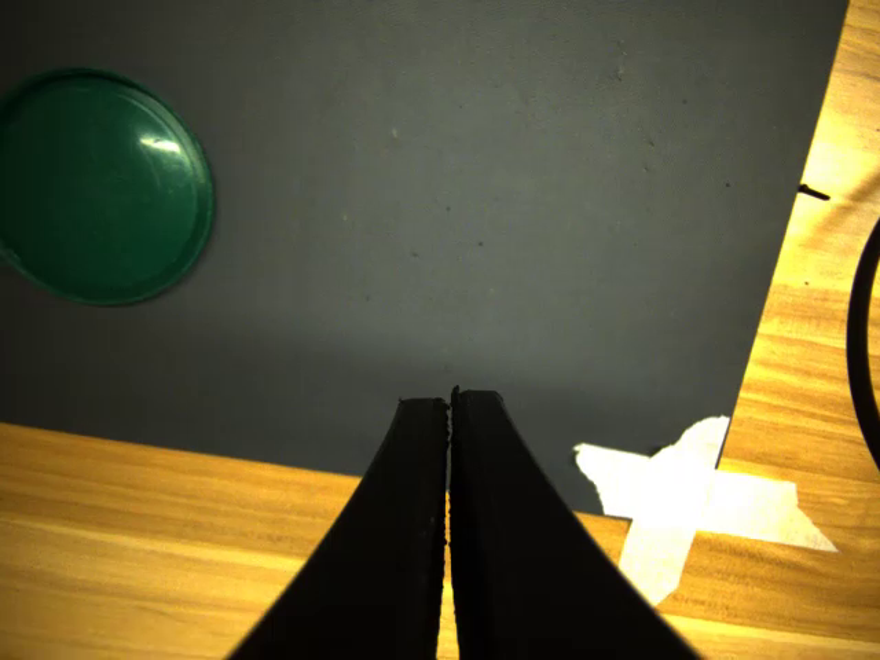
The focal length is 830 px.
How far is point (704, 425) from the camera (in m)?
0.350
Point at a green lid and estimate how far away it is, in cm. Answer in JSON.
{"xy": [99, 187], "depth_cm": 31.0}
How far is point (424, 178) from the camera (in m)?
0.325
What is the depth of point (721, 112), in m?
0.327
